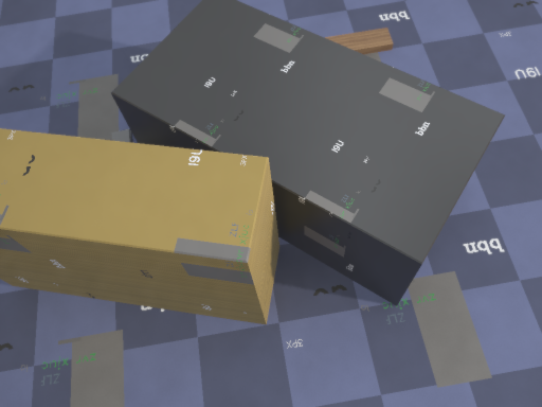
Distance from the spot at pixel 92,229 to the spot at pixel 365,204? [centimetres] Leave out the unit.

14.9

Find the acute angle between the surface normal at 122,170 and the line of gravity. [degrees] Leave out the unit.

0

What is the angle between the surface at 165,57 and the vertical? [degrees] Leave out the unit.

90

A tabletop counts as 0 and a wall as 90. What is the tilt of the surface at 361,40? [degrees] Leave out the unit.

0

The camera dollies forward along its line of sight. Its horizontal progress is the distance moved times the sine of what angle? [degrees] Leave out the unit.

27

